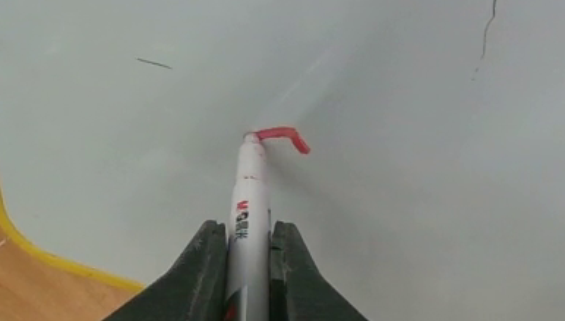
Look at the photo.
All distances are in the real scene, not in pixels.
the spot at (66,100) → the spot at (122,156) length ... 2.5 cm
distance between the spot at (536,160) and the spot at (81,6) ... 13.1 cm
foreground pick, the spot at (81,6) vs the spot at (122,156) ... The spot at (81,6)
